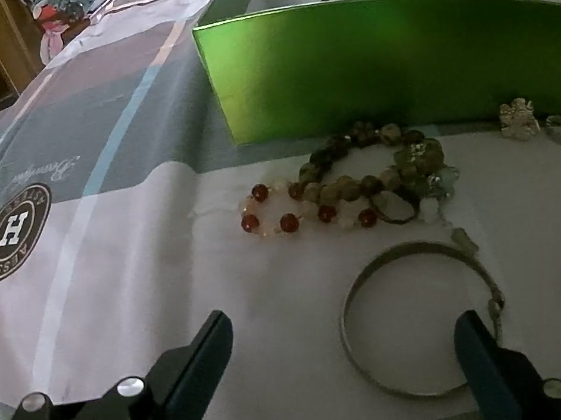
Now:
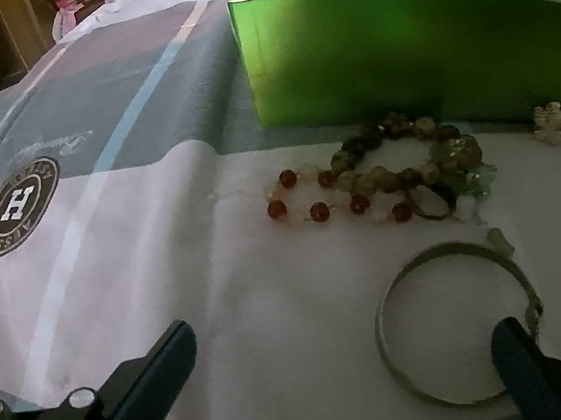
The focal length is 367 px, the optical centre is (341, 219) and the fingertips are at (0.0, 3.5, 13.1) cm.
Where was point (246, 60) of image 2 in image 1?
[214, 84]
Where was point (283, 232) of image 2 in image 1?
[256, 244]
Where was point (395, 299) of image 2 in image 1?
[358, 301]
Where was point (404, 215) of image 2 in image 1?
[370, 221]
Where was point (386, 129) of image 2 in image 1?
[353, 139]
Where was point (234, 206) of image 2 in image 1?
[212, 222]
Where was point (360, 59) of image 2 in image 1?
[327, 73]
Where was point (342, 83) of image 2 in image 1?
[311, 97]
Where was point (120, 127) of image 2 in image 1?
[105, 151]
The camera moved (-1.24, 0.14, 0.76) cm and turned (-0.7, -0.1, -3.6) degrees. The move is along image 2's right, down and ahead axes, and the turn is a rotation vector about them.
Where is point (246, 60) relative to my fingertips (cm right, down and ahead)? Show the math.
Match in image 1: (214, 84)
Lens distortion: too large to triangulate
Depth by eye ~ 14.5 cm
Right of the camera ~ -4.1 cm
Down from the camera ~ -6.9 cm
Offset = (right, down, depth) - fingertips = (-4.1, -6.9, 14.5) - (0.0, 3.5, 13.1) = (-4.1, -10.4, 1.4) cm
Between the fingers? no
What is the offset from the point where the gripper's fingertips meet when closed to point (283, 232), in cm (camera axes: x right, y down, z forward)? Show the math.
Match in image 1: (256, 244)
Lens distortion: small
Without the rotation = (256, 244) rotated by (0.7, 0.1, 3.6) degrees = (255, 234)
Parallax in x = 255 - 283 = -28 px
Pixels from centre = 255 - 341 = -86 px
Depth = (focal length * move right - pixels from centre * move ahead) / parallax = (367 * (-1.24) - (-86) * 0.76) / (-28) = (-455.08 - (-65.36)) / (-28) = -389.72 / (-28) = 13.9 cm
Right of the camera = (x - centre x) * depth / focal length = (283 - 341) * 13.9 / 367 = -2.2 cm
Down from the camera = (y - centre y) * depth / focal length = (232 - 219) * 13.9 / 367 = 0.5 cm
Offset = (right, down, depth) - fingertips = (-2.2, 0.5, 13.9) - (0.0, 3.5, 13.1) = (-2.2, -3.0, 0.8) cm
Between the fingers? no
